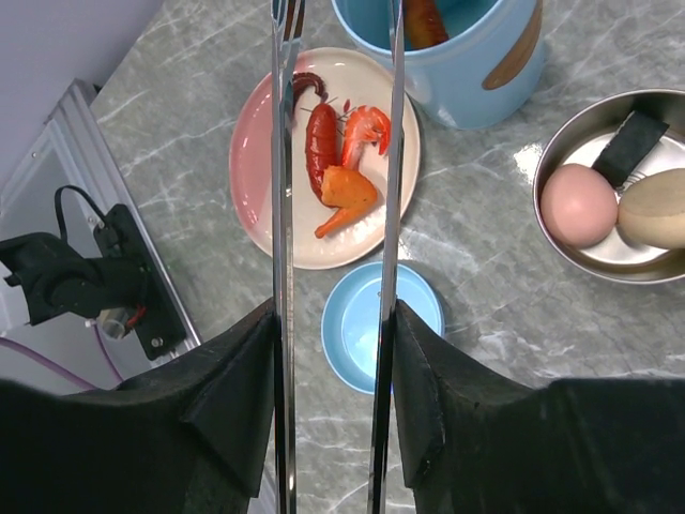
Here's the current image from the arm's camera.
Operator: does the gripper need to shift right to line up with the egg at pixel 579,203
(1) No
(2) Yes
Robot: 2
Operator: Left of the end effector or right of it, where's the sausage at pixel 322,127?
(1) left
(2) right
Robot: 1
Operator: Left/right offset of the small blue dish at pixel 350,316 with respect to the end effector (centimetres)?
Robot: right 0.4 centimeters
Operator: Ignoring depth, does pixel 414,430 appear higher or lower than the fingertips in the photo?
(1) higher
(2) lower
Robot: 2
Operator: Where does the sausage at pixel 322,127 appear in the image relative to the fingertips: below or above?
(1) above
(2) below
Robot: 1
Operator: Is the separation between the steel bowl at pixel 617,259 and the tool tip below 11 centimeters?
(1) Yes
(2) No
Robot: 2
